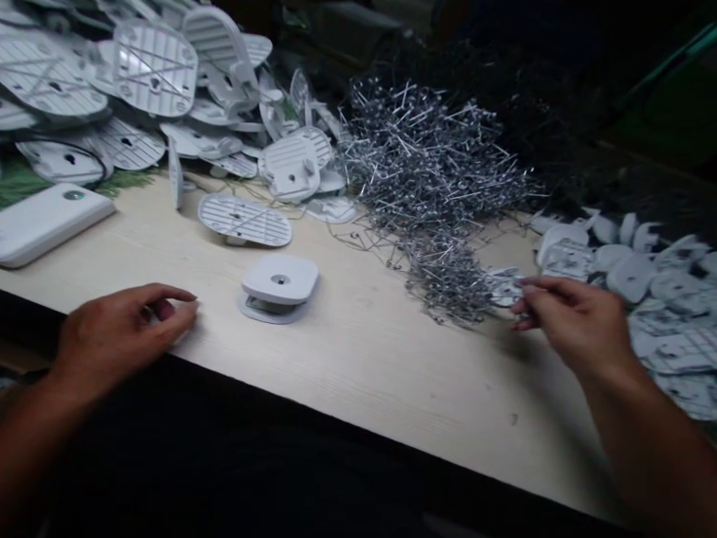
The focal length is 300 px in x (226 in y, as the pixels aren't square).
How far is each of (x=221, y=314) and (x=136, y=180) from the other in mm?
299

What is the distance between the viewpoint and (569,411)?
379 mm

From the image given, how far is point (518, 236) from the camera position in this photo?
24.01 inches

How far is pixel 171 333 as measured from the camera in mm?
261

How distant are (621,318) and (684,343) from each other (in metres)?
0.302

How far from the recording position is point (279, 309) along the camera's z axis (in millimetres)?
355

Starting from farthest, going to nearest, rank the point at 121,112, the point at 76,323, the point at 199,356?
1. the point at 121,112
2. the point at 199,356
3. the point at 76,323

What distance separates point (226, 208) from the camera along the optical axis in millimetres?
402

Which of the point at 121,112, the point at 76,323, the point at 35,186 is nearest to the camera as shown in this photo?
the point at 76,323

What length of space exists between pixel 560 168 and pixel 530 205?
0.354 ft

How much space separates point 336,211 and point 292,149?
0.139 meters

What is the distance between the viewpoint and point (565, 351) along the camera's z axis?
29.1 centimetres

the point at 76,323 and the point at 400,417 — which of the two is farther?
the point at 400,417

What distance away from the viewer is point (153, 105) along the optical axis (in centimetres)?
40.1

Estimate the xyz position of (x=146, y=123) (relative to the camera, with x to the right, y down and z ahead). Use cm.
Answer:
(-29.9, -26.7, 43.3)

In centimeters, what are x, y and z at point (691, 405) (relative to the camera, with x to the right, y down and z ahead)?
(44.6, 24.6, 41.4)

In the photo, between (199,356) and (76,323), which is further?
(199,356)

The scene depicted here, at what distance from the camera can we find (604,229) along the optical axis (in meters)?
0.601

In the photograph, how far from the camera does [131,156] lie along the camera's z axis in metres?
0.431

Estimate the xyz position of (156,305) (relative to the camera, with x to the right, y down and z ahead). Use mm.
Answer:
(-223, 53, 311)

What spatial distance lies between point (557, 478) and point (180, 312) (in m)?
0.478

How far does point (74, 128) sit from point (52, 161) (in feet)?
0.222
